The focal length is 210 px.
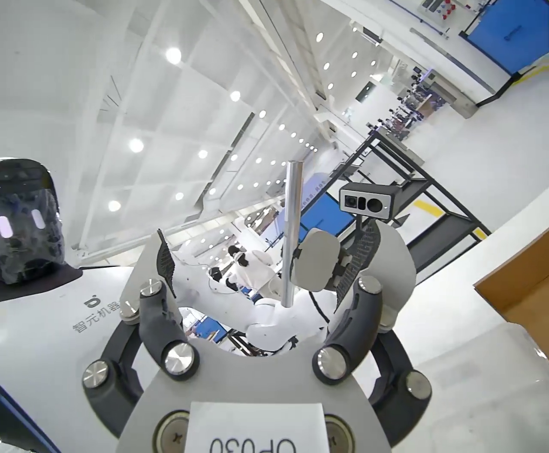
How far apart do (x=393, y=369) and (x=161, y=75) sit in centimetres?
376.3

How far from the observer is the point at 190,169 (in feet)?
14.457

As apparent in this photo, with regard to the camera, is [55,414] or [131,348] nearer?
[131,348]

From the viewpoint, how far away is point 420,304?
494mm

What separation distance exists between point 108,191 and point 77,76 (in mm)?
1790

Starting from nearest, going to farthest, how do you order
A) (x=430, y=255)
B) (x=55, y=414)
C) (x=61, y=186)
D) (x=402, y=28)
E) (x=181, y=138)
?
(x=55, y=414)
(x=430, y=255)
(x=402, y=28)
(x=61, y=186)
(x=181, y=138)

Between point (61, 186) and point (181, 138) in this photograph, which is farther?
point (181, 138)

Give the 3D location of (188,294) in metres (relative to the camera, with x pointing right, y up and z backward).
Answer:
(-0.166, -0.161, -0.434)

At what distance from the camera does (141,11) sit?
2213 millimetres

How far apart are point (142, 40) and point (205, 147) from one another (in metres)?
2.031

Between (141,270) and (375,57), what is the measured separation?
17.328 ft

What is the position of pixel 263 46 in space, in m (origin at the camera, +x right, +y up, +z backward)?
(-0.051, 3.061, -3.627)

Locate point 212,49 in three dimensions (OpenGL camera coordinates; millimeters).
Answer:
(-824, 2574, -3088)

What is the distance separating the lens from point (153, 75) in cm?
277.4

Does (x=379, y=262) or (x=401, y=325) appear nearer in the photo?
(x=379, y=262)

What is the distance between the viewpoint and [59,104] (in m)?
2.205

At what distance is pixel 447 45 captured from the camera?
1863 millimetres

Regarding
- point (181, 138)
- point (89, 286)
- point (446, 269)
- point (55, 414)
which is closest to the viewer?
point (55, 414)

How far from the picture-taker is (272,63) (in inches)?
156.75

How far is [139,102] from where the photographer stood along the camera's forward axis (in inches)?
113.19

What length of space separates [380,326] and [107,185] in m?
4.254

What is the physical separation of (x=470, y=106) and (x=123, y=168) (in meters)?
4.969

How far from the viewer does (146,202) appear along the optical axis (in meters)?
4.166
